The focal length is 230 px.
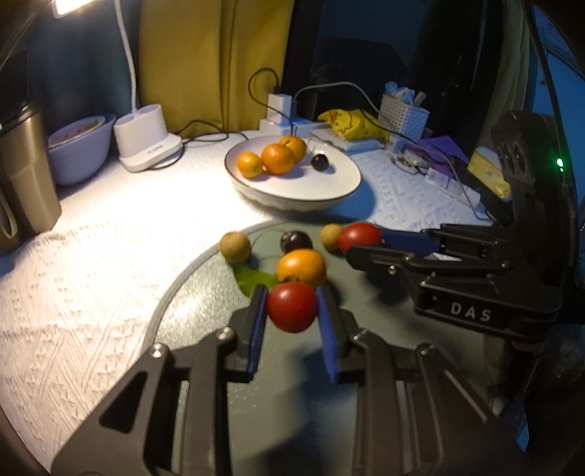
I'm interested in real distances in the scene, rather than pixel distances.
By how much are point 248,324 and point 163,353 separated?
0.037 meters

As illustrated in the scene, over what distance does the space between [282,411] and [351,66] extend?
708 mm

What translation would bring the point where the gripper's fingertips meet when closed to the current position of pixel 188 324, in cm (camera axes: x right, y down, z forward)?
(-7.2, 2.8, 0.9)

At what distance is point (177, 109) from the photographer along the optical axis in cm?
32.2

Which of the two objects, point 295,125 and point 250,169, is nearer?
point 250,169

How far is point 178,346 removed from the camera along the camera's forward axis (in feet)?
0.413

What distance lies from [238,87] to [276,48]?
0.337 feet

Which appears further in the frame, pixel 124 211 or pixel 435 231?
pixel 124 211

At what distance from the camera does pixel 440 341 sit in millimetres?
148

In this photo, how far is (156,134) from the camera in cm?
29.6

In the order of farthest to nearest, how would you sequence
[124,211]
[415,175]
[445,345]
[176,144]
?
[415,175] → [176,144] → [124,211] → [445,345]

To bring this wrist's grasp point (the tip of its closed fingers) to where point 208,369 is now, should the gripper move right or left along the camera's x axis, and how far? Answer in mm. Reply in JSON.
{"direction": "left", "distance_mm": 26}

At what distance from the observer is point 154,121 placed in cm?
27.9

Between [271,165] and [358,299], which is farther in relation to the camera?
[271,165]

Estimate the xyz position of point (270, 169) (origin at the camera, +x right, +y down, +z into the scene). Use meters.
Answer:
(-0.026, -0.085, 0.276)

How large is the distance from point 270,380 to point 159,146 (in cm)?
35.7

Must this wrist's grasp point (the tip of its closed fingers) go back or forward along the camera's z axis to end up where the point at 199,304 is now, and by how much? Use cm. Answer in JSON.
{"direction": "forward", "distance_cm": 2.2}

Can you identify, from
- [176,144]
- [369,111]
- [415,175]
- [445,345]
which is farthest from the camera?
[369,111]

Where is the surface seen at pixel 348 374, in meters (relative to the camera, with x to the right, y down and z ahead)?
(0.020, 0.048, 0.066)

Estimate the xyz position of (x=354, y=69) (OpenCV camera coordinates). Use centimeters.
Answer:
(18.2, -47.3, 48.5)

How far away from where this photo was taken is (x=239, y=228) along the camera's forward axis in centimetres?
22.0

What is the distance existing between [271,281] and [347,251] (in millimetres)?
64

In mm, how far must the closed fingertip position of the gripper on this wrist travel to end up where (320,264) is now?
39

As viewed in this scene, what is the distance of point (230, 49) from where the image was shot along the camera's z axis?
0.905 ft

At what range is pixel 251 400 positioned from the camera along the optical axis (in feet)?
0.361

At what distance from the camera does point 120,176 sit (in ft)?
0.844

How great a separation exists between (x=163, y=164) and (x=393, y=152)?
1.507ft
